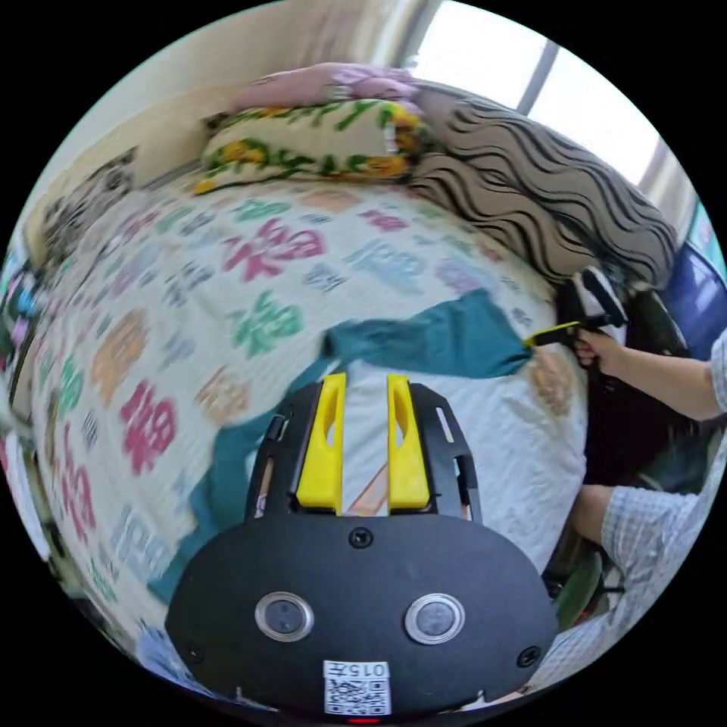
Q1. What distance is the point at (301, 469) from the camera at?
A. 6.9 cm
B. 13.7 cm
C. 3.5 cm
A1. A

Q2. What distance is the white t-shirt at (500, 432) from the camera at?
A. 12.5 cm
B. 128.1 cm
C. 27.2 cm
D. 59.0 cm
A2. C

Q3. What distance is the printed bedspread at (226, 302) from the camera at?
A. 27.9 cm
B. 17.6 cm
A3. A

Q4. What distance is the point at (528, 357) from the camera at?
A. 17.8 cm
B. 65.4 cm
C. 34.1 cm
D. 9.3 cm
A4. C

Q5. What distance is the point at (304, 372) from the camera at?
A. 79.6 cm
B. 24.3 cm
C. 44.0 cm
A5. B

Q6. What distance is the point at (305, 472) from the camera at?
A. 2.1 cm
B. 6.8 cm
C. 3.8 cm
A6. B

